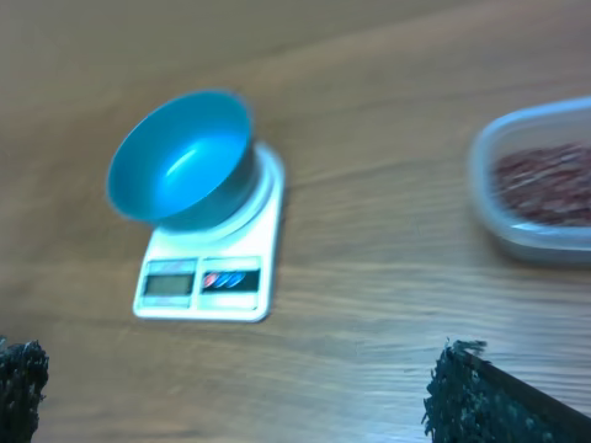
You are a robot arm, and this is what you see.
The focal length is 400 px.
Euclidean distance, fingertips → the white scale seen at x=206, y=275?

322 mm.

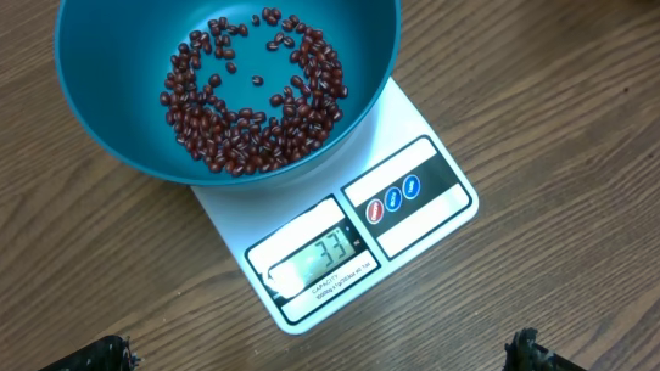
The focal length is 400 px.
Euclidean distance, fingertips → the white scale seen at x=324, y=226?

158 mm.

